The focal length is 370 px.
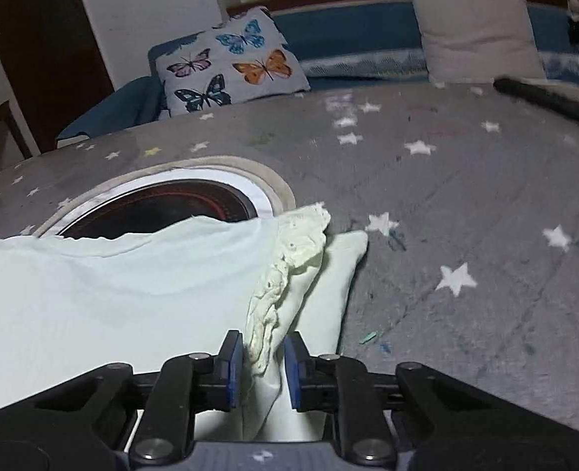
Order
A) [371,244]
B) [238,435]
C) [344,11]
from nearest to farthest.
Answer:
[238,435] → [371,244] → [344,11]

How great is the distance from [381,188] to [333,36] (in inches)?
62.85

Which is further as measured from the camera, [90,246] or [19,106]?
[19,106]

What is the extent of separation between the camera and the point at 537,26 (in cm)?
130.8

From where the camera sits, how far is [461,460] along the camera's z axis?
4.9cm

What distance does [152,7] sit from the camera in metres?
1.687

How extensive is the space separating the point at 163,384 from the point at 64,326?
0.185 meters

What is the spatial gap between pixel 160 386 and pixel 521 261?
209 millimetres

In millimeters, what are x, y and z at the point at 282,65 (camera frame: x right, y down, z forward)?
(-22, -735, 1496)

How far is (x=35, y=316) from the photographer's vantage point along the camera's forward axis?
0.226 m

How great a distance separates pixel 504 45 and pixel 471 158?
1524mm

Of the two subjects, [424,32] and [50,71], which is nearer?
[424,32]

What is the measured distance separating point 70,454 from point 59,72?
276.9 cm

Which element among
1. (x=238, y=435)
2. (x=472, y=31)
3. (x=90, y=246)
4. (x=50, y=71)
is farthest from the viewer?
(x=50, y=71)

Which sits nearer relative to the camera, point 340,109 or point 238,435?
point 238,435

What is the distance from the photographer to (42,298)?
0.794 feet

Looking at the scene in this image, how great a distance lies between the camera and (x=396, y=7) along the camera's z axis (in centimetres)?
145.9

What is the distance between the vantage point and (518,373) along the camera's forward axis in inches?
5.56

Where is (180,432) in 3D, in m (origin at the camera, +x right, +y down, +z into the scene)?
(-0.019, 0.035, 0.058)

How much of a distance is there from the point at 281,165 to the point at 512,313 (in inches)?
9.40

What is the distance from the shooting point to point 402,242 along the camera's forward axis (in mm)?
229

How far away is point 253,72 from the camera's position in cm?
147.2

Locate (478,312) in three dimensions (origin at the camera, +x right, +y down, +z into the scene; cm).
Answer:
(10.0, 3.9, 17.4)
